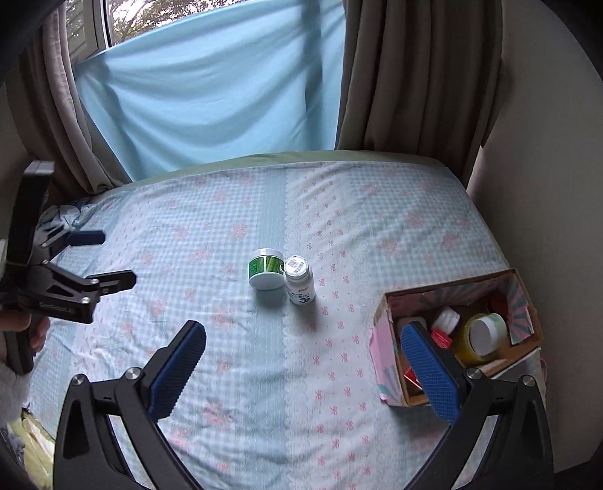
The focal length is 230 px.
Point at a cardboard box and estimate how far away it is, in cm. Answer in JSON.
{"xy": [388, 381], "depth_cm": 29.5}
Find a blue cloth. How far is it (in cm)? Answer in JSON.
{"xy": [211, 94], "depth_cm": 71.7}
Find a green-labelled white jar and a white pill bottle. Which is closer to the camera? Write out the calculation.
Green-labelled white jar: pixel (267, 268), depth ≈ 40.9 cm
White pill bottle: pixel (300, 280), depth ≈ 36.1 cm
Comparison: 36.1 < 40.9
Closer to the camera: white pill bottle
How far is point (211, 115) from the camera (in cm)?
79.5
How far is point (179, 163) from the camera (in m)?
0.96
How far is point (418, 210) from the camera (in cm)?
54.6
